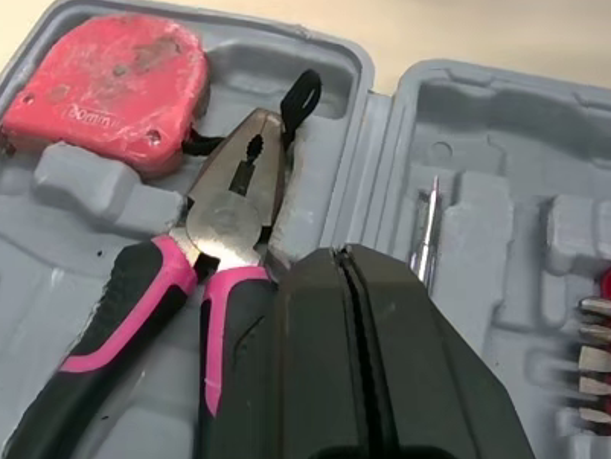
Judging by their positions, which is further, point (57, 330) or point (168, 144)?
point (168, 144)

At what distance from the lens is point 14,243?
0.170 meters

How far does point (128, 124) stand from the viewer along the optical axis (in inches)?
7.12

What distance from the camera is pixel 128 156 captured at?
17.7 cm

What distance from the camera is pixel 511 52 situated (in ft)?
0.738

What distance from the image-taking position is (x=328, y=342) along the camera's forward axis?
69 mm

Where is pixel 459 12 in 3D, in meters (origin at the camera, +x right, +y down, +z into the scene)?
(0.061, -0.086, 0.236)

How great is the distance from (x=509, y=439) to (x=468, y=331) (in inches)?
3.73

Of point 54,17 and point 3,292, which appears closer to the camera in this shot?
point 3,292

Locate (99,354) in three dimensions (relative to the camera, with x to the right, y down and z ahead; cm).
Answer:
(-5.0, 3.0, 14.5)

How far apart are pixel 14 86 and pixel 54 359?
94 mm

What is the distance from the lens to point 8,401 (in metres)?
0.145

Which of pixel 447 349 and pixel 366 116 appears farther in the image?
pixel 366 116

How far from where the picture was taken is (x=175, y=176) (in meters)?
0.184

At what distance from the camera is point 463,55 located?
0.735 feet

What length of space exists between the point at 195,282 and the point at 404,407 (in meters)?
0.107

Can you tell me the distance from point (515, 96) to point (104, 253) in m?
0.135

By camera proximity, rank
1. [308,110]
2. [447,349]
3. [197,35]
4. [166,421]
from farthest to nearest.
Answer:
[197,35]
[308,110]
[166,421]
[447,349]

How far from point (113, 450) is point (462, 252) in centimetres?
10.4

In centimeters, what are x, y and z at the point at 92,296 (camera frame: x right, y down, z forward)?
(-5.7, 1.8, 15.8)

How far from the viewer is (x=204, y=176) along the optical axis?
17.5 cm

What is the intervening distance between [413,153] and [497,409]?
134mm

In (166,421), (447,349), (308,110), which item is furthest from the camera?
(308,110)
